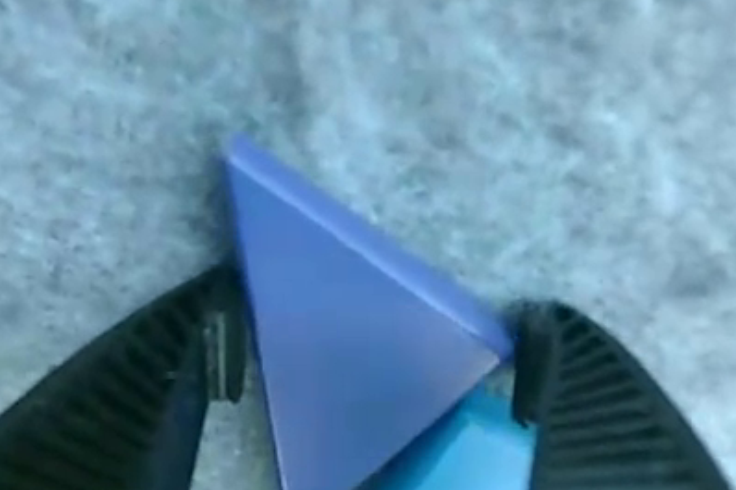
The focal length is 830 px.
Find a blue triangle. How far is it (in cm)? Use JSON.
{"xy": [374, 343], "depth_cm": 10.4}
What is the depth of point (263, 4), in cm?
9.7
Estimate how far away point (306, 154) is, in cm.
10.5
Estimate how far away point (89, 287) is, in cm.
11.3
